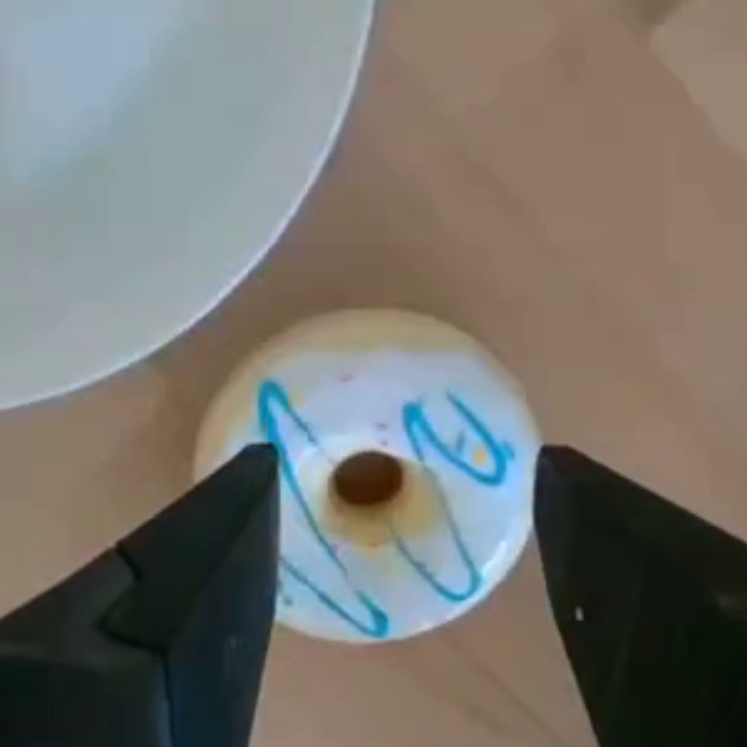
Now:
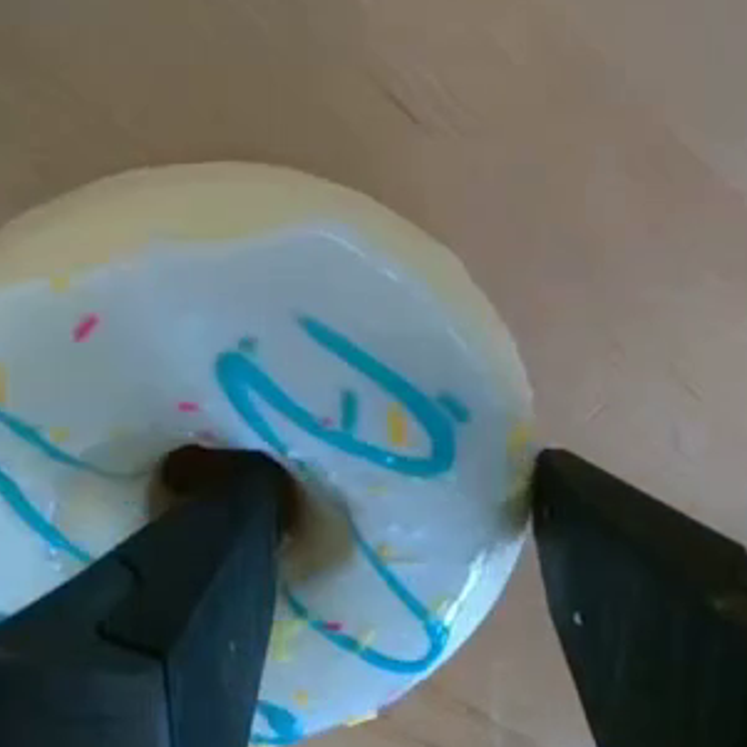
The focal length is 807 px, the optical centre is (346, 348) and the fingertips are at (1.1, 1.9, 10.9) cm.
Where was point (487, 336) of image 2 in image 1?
[533, 416]
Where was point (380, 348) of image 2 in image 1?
[481, 413]
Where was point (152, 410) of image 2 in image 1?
[368, 426]
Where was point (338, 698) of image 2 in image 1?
[414, 612]
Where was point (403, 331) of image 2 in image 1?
[493, 407]
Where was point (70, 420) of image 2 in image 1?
[327, 423]
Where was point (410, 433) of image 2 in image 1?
[486, 460]
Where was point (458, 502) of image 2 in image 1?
[501, 503]
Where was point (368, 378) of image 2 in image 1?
[472, 427]
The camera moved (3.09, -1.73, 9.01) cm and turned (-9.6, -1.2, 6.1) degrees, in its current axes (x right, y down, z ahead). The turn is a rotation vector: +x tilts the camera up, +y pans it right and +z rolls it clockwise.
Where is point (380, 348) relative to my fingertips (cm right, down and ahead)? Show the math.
In image 1: (481, 413)
Lens distortion: small
Without the rotation = (481, 413) rotated by (9.6, 1.2, -6.1) degrees = (498, 262)
Disparity in x = 498 - 380 = 118 px
Pixels from centre = 498 - 346 = 152 px
Depth = (focal length * move right - pixels from centre * move ahead) / disparity = (807 * 3.09 - 152 * 9.01) / 118 = (2493.63 - 1369.52) / 118 = 1124.11 / 118 = 9.5 cm
Right of the camera = (x - centre x) * depth / focal length = (380 - 346) * 9.5 / 807 = 0.4 cm
Down from the camera = (y - centre y) * depth / focal length = (348 - 348) * 9.5 / 807 = 0.0 cm
From the fingertips = (right, down, depth) - fingertips = (0.4, 0.0, 9.5) - (1.1, 1.9, 10.9) = (-0.7, -1.9, -1.4) cm
Between the fingers? no
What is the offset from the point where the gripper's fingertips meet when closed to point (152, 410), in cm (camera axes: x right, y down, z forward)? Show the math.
In image 1: (368, 426)
Lens distortion: small
Without the rotation = (368, 426) rotated by (9.6, 1.2, -6.1) degrees = (386, 287)
Disparity in x = 386 - 152 = 234 px
Pixels from centre = 386 - 346 = 40 px
Depth = (focal length * move right - pixels from centre * move ahead) / disparity = (807 * 3.09 - 40 * 9.01) / 234 = (2493.63 - 360.4) / 234 = 2133.23 / 234 = 9.1 cm
Right of the camera = (x - centre x) * depth / focal length = (152 - 346) * 9.1 / 807 = -2.2 cm
Down from the camera = (y - centre y) * depth / focal length = (410 - 348) * 9.1 / 807 = 0.7 cm
From the fingertips = (right, down, depth) - fingertips = (-2.2, 0.7, 9.1) - (1.1, 1.9, 10.9) = (-3.3, -1.2, -1.8) cm
Between the fingers? maybe
